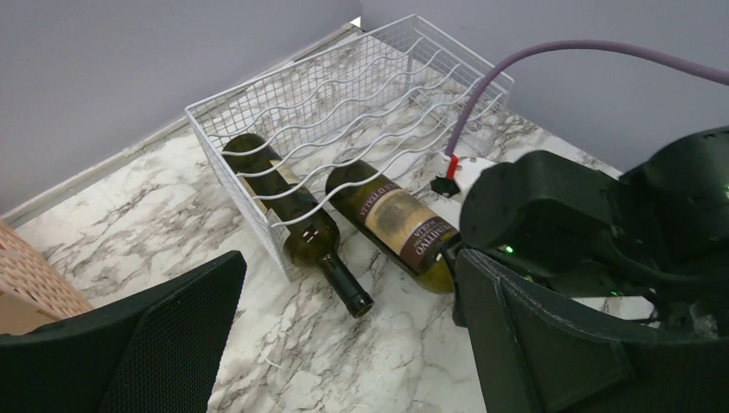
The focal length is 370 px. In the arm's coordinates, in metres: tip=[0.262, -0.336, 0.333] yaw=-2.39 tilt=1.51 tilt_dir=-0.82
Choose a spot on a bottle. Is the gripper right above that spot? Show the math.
Bottle: pixel (309, 237)
Where the gripper would land: (351, 402)
Gap right in the image ≈ -0.051 m
Gap up in the image ≈ 0.161 m
Image right, in the arm's axes = (cos(yaw), sin(yaw)) = (cos(-2.39), sin(-2.39)) = (-0.731, -0.683)
Image up, in the arm's axes = (-sin(yaw), cos(yaw)) = (0.683, -0.731)
Move = gap right × image right + gap up × image up = -0.051 × (-0.731, -0.683) + 0.161 × (0.683, -0.731) = (0.147, -0.083) m
Goal = tip + move = (0.262, -0.336) + (0.147, -0.083) = (0.409, -0.419) m
Distance to move = √(0.147² + (-0.083)²) = 0.169 m
Lined up (within 0.02 m)? 0.169 ≥ 0.02, so no
